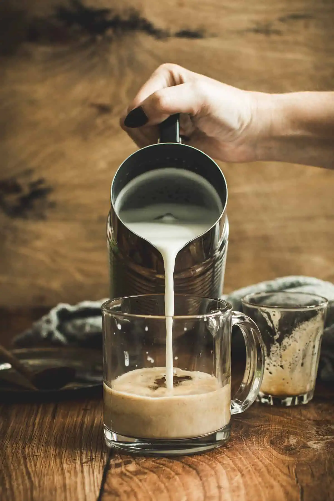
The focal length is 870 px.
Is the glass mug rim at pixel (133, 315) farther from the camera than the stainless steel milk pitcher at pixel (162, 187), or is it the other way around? The stainless steel milk pitcher
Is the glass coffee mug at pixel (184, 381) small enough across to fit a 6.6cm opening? No
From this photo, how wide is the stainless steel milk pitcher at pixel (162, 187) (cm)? Around 8.6cm
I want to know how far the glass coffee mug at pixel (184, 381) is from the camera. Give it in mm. Around 562mm
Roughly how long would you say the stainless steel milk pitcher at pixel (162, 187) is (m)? Around 0.129m
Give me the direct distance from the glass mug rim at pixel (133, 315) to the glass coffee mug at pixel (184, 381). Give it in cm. Around 5.6cm
